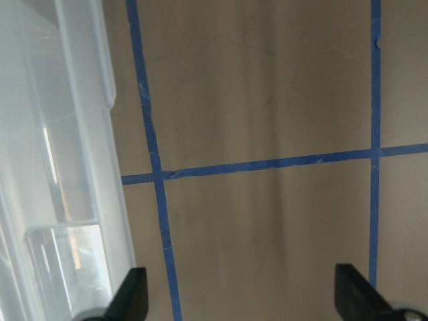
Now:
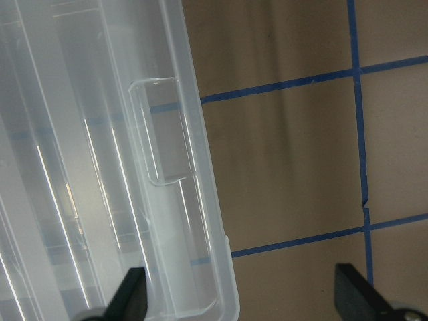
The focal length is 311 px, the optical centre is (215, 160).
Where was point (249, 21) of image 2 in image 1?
[244, 81]
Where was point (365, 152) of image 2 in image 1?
[377, 250]
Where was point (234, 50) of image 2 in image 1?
[222, 116]
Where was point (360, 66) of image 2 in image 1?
[381, 147]
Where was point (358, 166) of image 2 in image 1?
[366, 265]
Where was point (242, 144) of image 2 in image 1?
[224, 230]
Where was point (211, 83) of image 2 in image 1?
[190, 154]
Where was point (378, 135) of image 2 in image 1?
[395, 230]
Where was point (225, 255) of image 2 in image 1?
out of view
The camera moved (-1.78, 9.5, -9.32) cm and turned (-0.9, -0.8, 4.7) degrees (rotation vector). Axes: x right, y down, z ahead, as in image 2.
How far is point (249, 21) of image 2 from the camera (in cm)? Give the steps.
Match in image 1: (244, 81)
Lens distortion: small
With the camera's turn undone = (244, 81) rotated by (0.9, 0.8, -4.7) degrees = (242, 73)
Disparity in y = 73 - 21 = 52 px
Pixels from centre = 73 - 160 = -87 px
Depth = (focal length · move down - pixels from centre · move ahead) / disparity = (311 · 9.5 - (-87) · (-9.32)) / 52 = (2954.5 - 810.84) / 52 = 2143.66 / 52 = 41.2 cm
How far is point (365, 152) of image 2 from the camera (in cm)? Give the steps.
Match in image 1: (377, 250)
Lens distortion: small
With the camera's turn undone = (377, 250) rotated by (0.9, 0.8, -4.7) degrees = (389, 232)
Disparity in y = 232 - 152 = 80 px
Pixels from centre = 232 - 160 = 72 px
Depth = (focal length · move down - pixels from centre · move ahead) / disparity = (311 · 9.5 - 72 · (-9.32)) / 80 = (2954.5 - (-671.04)) / 80 = 3625.54 / 80 = 45.3 cm
